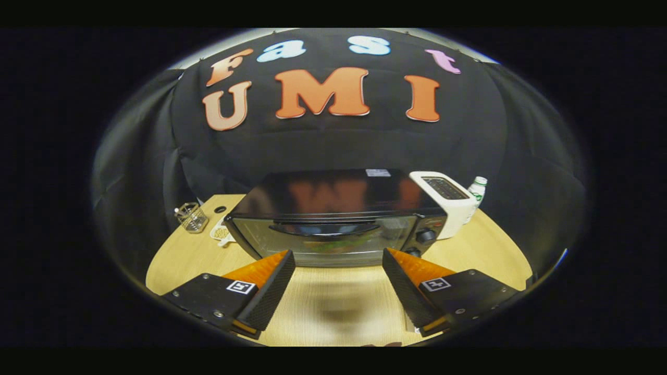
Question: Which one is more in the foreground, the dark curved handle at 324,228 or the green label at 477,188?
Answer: The dark curved handle

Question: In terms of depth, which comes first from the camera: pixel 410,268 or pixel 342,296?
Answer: Pixel 410,268

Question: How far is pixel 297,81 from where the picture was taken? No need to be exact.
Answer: 513 mm

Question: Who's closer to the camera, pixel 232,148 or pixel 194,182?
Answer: Pixel 232,148

